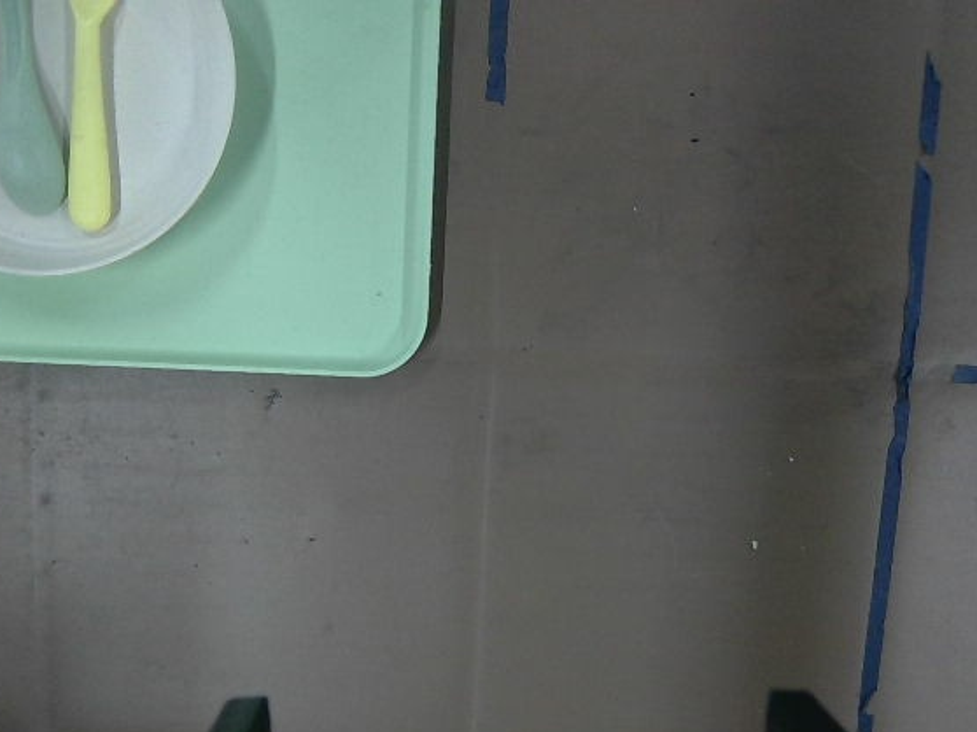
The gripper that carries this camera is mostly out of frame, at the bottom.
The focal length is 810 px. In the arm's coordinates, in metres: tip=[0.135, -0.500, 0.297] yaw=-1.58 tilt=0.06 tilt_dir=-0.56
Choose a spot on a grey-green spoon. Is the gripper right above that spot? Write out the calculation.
Grey-green spoon: pixel (27, 156)
Where the gripper would land: (464, 497)
Offset right in the image ≈ -0.225 m
Offset up in the image ≈ 0.187 m
Image right, in the arm's axes = (cos(yaw), sin(yaw)) = (cos(-1.58), sin(-1.58)) = (-0.009, -1.000)
Image up, in the arm's axes = (-sin(yaw), cos(yaw)) = (1.000, -0.009)
Move = offset right × image right + offset up × image up = -0.225 × (-0.009, -1.000) + 0.187 × (1.000, -0.009) = (0.189, 0.223) m
Target = tip + move = (0.135, -0.500) + (0.189, 0.223) = (0.324, -0.277) m
Length of the move = √(0.189² + 0.223²) = 0.292 m
Lined up (within 0.02 m)? 0.292 ≥ 0.02, so no
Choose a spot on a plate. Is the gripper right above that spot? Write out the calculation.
Plate: pixel (172, 60)
Where the gripper would land: (464, 497)
Offset right in the image ≈ -0.147 m
Offset up in the image ≈ 0.235 m
Image right, in the arm's axes = (cos(yaw), sin(yaw)) = (cos(-1.58), sin(-1.58)) = (-0.009, -1.000)
Image up, in the arm's axes = (-sin(yaw), cos(yaw)) = (1.000, -0.009)
Move = offset right × image right + offset up × image up = -0.147 × (-0.009, -1.000) + 0.235 × (1.000, -0.009) = (0.236, 0.145) m
Target = tip + move = (0.135, -0.500) + (0.236, 0.145) = (0.371, -0.355) m
Length of the move = √(0.236² + 0.145²) = 0.277 m
Lined up (within 0.02 m)? 0.277 ≥ 0.02, so no
